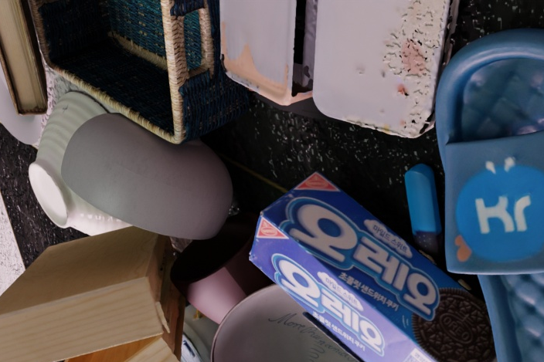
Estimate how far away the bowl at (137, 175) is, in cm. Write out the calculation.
Endpoints: (65, 149), (231, 204)
True span ≈ 13.7 cm
Span in pixels = √((231 - 65)² + (204 - 149)²) = 175 px
Focal length ≈ 710 px
Distance = focal length · true span / span in pixels = 710 · 13.7 / 175 = 55.6 cm
